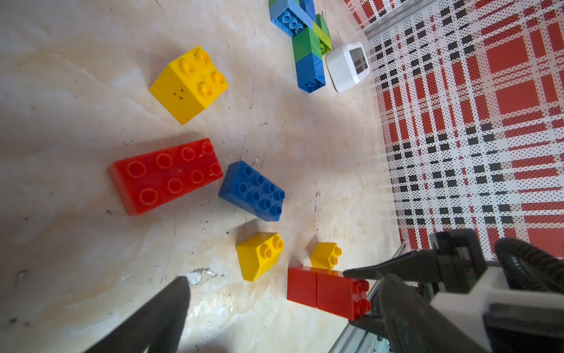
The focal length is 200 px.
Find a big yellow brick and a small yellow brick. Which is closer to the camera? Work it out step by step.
Big yellow brick: pixel (188, 84), depth ≈ 13.0 cm
Small yellow brick: pixel (259, 255), depth ≈ 16.6 cm
Depths: 13.0 < 16.6
Answer: big yellow brick
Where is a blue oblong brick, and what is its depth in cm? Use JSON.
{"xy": [251, 190], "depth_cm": 18.3}
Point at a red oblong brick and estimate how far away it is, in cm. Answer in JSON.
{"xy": [165, 175], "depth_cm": 12.9}
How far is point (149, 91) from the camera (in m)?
0.146
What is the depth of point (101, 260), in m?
0.114
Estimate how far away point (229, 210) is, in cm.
18.3
